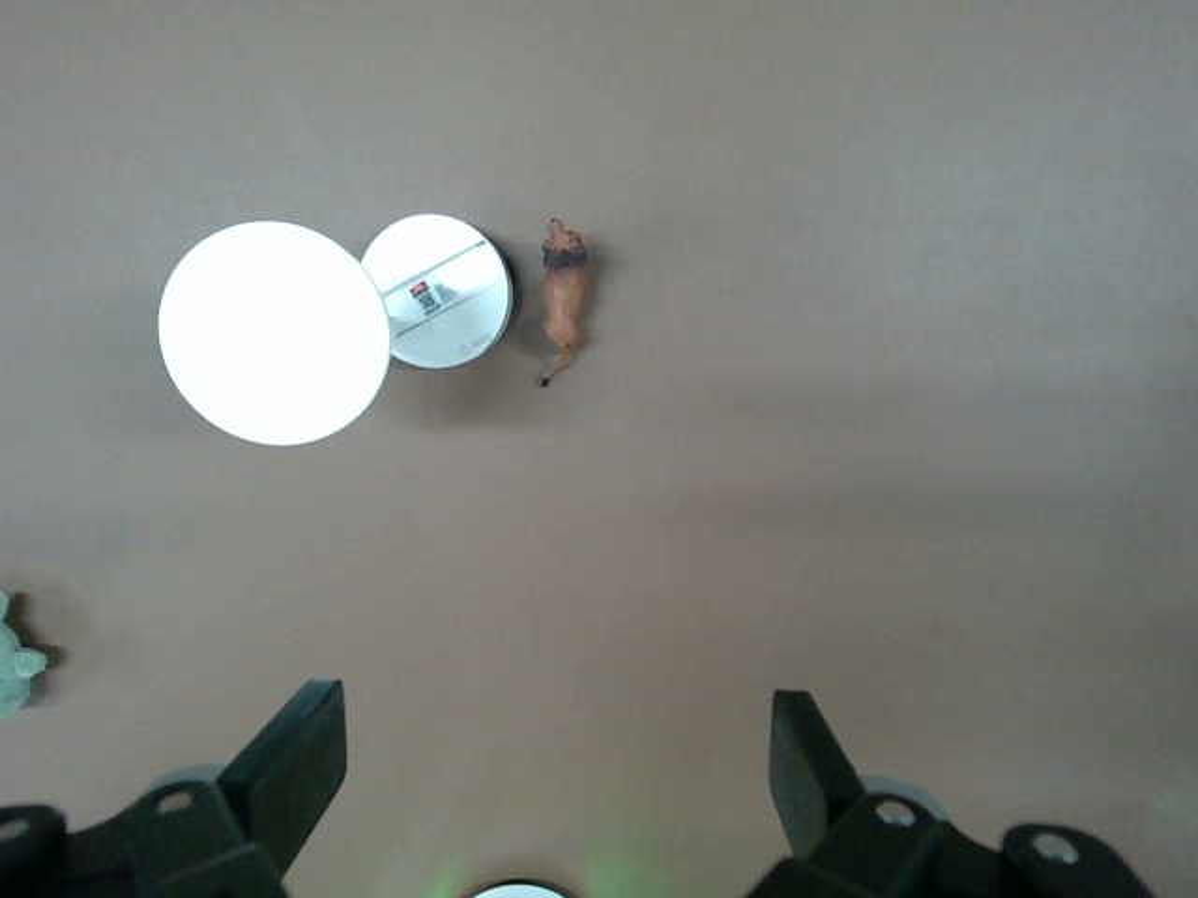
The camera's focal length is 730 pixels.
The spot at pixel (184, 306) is 0.224 meters above the table.
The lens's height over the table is 0.614 meters.
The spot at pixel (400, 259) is 0.033 meters above the table.
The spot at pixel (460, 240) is 0.033 meters above the table.
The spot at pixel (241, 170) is 0.000 meters above the table.
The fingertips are 0.465 meters off the table.
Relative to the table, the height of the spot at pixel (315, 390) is 0.220 meters.
